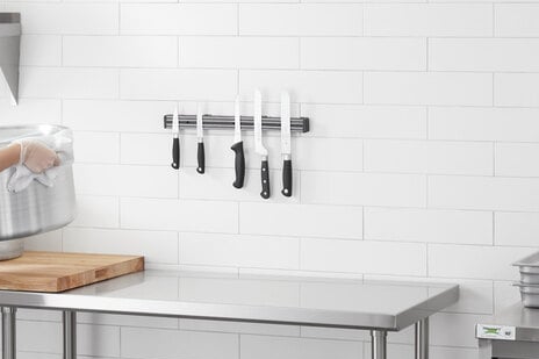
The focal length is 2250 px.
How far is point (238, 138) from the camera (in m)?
7.102
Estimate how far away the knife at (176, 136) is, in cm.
722.6
